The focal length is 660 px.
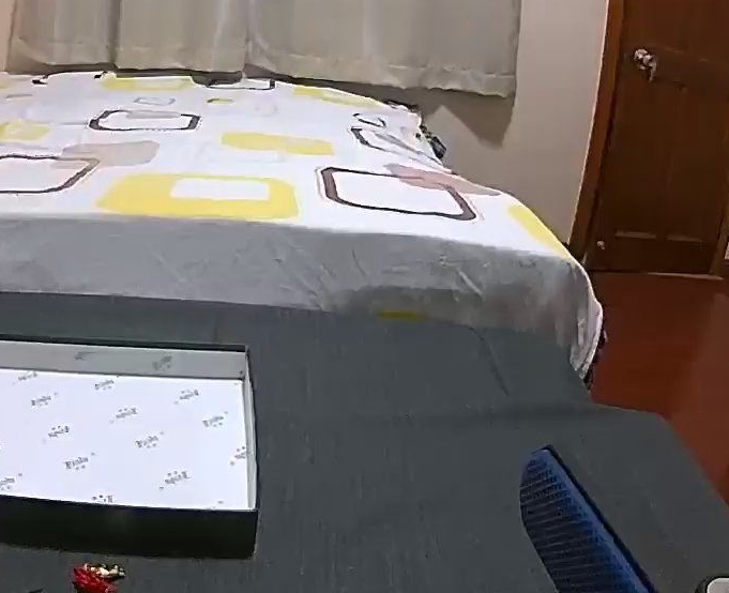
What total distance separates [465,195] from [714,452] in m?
1.032

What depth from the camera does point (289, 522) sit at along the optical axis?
1.423 feet

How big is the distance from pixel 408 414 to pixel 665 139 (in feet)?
7.232

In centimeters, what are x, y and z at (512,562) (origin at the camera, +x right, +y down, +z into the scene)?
(10.7, 18.2, 42.1)

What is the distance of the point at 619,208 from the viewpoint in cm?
242.3

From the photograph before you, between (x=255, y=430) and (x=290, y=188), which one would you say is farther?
(x=290, y=188)

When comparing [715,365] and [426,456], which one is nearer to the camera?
[426,456]

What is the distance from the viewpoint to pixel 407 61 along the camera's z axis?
203.3 centimetres

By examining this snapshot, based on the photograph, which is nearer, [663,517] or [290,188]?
[663,517]

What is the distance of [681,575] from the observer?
3.06 inches

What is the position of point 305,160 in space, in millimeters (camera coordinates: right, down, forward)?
(-97, -232, 1099)

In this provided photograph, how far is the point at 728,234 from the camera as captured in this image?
8.486 feet

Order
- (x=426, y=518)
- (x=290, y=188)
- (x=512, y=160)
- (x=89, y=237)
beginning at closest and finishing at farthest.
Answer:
(x=426, y=518) < (x=89, y=237) < (x=290, y=188) < (x=512, y=160)

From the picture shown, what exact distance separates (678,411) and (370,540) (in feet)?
4.903

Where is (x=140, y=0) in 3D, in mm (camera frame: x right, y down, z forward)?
(-677, -934, 1824)

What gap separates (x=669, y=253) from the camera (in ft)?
8.367

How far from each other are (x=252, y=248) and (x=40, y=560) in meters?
0.470

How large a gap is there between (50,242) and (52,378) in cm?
25.9

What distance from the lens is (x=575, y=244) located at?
2463 millimetres

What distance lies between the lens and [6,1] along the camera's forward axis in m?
1.827

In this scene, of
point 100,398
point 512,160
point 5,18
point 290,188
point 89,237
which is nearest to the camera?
point 100,398

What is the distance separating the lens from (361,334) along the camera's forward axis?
2.374ft

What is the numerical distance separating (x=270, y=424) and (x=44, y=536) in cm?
21.5
